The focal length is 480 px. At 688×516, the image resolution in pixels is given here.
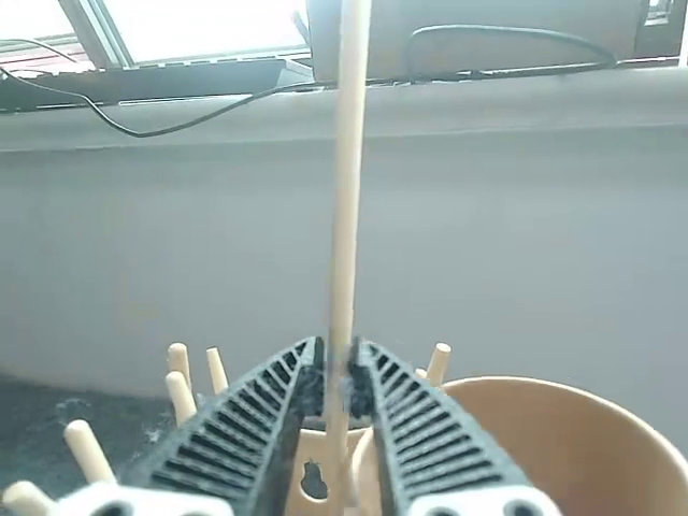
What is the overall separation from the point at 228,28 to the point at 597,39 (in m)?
0.629

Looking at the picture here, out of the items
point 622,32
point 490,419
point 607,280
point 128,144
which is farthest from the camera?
point 128,144

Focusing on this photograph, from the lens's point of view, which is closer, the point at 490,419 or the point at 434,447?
the point at 434,447

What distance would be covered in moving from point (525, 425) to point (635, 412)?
26.5 cm

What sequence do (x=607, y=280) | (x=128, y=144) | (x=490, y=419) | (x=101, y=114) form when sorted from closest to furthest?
(x=490, y=419) → (x=607, y=280) → (x=101, y=114) → (x=128, y=144)

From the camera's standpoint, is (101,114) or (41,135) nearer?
(101,114)

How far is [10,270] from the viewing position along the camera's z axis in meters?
0.508

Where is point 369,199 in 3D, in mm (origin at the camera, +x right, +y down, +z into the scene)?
(10, -44, 358)

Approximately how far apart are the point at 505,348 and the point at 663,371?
103mm

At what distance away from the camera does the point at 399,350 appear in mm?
390

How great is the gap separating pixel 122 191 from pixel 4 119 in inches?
4.19

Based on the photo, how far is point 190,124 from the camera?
34.8cm

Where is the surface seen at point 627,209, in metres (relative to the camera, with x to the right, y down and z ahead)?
(0.170, -0.031, 0.305)

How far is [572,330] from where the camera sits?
341 mm

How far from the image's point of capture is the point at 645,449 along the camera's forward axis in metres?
0.115

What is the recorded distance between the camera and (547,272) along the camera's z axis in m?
0.334

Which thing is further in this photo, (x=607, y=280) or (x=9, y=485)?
(x=9, y=485)

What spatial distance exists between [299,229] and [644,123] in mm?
242

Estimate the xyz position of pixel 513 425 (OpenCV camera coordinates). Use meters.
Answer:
(0.045, 0.047, 0.139)

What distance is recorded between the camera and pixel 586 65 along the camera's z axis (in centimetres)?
26.8

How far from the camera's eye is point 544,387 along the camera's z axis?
13.7 cm

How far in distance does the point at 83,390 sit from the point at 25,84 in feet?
1.009

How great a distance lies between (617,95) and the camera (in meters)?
0.272
